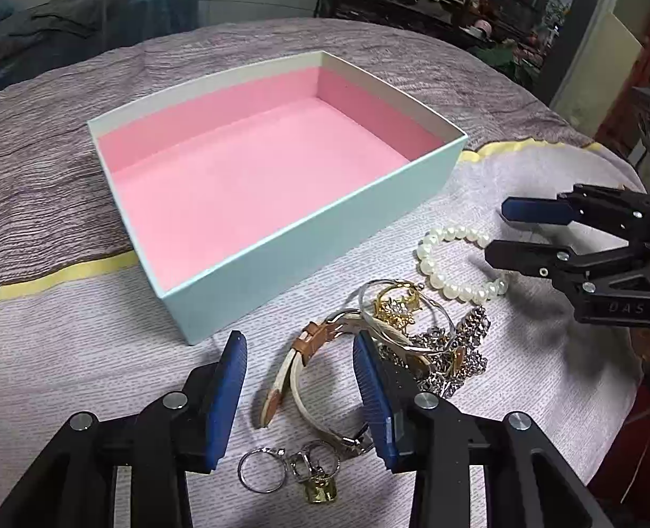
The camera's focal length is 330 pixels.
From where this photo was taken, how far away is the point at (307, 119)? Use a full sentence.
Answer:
The point at (307, 119) is at a depth of 9.8 in.
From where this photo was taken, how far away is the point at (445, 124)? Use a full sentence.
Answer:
The point at (445, 124) is at a depth of 7.6 in.
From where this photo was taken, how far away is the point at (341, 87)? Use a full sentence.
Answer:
The point at (341, 87) is at a depth of 9.6 in.
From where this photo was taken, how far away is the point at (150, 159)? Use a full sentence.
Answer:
The point at (150, 159) is at a depth of 7.9 in.
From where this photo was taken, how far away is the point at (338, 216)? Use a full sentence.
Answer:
The point at (338, 216) is at a depth of 5.5 in.
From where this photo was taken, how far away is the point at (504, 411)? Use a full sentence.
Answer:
The point at (504, 411) is at a depth of 5.4 in.
